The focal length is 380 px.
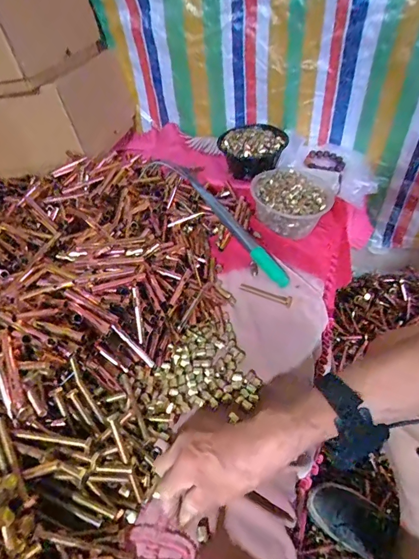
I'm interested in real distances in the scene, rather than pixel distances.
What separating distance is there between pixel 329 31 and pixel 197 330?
63.0 cm

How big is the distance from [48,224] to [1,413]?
378mm

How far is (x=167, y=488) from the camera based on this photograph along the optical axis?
376mm

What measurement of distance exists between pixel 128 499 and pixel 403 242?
1.011m

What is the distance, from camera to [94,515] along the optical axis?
40.4cm

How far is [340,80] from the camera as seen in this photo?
0.803 meters

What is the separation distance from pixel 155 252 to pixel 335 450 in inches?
14.69

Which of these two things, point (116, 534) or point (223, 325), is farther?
point (223, 325)

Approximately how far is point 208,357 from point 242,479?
0.215 metres

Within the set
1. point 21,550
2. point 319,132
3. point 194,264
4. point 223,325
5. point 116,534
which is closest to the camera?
point 21,550

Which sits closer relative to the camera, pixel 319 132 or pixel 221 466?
pixel 221 466

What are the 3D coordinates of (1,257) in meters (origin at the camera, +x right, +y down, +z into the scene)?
(-0.340, -0.036, 0.614)

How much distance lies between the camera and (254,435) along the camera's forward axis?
0.384 m

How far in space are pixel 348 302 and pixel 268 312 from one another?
0.528 meters

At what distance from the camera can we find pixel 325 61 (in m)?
0.792

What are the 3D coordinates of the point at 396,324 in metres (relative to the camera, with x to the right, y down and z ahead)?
(0.526, 0.126, 1.058)

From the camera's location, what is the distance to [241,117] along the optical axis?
0.968 metres

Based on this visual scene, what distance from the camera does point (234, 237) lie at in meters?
0.741

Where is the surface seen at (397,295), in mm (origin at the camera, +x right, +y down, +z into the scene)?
(563, 47, 1124)

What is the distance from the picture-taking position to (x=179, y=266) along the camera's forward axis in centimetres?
65.1

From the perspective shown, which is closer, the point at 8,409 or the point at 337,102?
the point at 8,409

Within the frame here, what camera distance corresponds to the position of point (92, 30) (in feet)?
2.895

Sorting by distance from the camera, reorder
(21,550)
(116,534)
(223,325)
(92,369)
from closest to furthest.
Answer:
1. (21,550)
2. (116,534)
3. (92,369)
4. (223,325)
